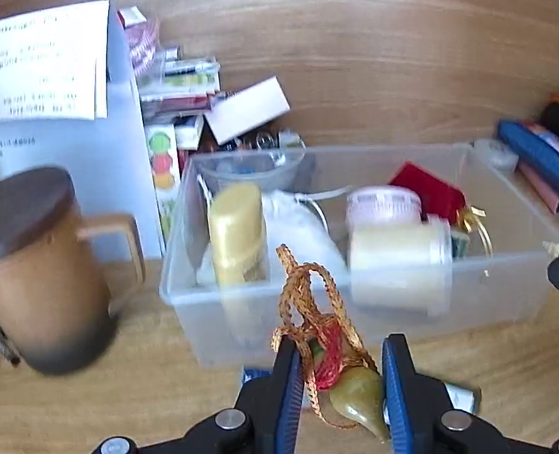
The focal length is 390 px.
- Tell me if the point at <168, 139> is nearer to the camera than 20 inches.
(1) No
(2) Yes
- (2)
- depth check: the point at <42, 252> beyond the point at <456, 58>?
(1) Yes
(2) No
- (2)
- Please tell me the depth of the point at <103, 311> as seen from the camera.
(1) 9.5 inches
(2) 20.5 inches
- (1)
